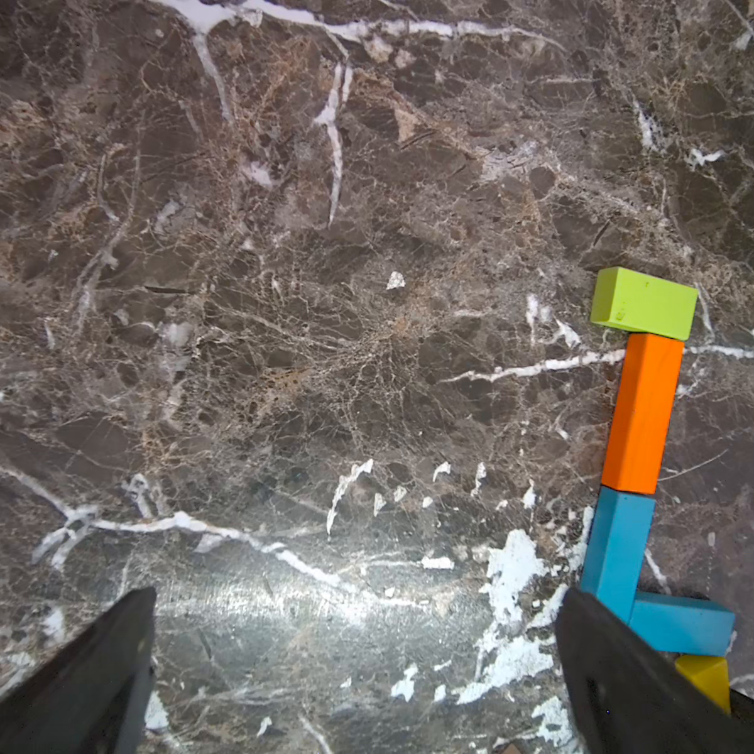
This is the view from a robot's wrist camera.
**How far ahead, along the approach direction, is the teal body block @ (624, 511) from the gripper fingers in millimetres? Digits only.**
132

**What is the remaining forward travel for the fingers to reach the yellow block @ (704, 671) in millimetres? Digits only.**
107

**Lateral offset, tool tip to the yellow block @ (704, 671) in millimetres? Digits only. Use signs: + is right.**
+234

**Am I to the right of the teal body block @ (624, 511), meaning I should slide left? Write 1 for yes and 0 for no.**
0

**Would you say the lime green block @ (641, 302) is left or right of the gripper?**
right

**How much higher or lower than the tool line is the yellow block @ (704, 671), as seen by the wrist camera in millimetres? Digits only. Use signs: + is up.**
-206

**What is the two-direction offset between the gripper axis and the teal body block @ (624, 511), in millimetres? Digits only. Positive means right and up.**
+162, -96

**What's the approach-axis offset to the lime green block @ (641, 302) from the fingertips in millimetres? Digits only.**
176

